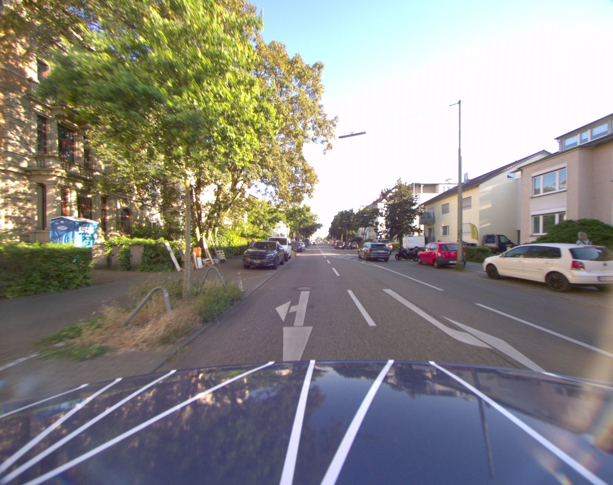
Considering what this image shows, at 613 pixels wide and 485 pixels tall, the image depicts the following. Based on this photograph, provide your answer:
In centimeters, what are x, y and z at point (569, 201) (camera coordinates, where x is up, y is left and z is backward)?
(279, -1815, -1546)

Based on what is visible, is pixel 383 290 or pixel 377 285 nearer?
pixel 383 290

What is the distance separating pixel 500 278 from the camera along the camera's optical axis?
29.4ft

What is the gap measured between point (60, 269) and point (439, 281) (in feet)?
41.0

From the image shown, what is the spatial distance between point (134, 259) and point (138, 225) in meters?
10.00

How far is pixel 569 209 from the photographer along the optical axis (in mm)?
15444

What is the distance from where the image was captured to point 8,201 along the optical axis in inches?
443

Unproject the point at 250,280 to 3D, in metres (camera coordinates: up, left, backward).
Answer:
(-1.65, 2.44, -10.14)

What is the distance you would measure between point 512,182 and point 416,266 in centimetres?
2050

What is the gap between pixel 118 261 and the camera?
36.0 feet

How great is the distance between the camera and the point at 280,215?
21.7 metres

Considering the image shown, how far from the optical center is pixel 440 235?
33833 mm

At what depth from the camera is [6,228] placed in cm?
1117

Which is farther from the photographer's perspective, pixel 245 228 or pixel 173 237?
pixel 245 228

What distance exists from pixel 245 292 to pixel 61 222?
33.6 ft

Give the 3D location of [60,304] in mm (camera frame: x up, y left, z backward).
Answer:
(-1565, 6210, -6031)

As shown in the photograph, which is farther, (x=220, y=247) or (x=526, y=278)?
(x=220, y=247)

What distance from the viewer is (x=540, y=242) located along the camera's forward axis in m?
14.7

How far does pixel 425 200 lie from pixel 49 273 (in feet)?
156

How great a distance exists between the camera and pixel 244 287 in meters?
8.54

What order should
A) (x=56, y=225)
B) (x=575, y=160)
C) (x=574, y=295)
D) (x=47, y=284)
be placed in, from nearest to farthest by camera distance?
1. (x=47, y=284)
2. (x=574, y=295)
3. (x=56, y=225)
4. (x=575, y=160)

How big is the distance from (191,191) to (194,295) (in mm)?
10995

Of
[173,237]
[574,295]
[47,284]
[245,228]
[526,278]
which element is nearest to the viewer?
[47,284]
